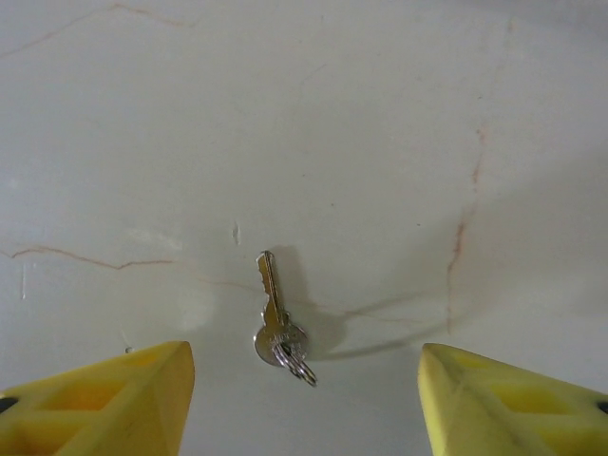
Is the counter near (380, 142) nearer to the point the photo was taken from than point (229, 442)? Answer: yes
